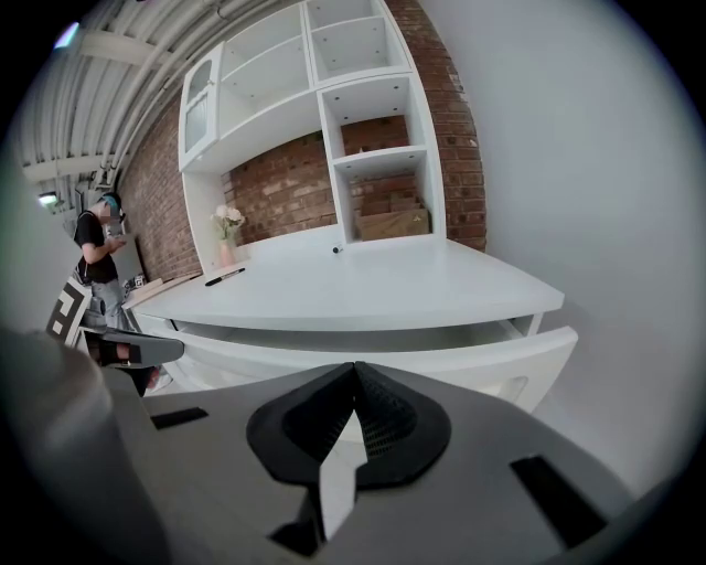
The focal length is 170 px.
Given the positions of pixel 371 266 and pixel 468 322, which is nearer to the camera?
pixel 468 322

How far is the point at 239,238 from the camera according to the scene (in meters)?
0.871

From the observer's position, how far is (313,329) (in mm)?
147

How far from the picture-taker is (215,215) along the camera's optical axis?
2.028 feet

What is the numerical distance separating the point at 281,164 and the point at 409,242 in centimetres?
74.4

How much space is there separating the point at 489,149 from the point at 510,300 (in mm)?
769

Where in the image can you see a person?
(97, 265)

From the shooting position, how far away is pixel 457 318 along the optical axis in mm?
118

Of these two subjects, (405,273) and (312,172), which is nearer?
(405,273)

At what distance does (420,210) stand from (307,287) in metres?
0.372

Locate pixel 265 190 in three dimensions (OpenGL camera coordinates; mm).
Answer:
(-473, 472, -752)

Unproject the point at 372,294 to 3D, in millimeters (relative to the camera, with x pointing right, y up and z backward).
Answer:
(18, -15, -175)

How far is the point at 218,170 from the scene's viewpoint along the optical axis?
2.040 ft

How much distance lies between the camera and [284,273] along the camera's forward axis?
336 mm

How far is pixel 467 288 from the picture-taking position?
0.148 metres

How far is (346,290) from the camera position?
7.59 inches

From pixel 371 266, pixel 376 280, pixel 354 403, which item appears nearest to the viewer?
pixel 354 403

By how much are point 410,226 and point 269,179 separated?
75.9cm
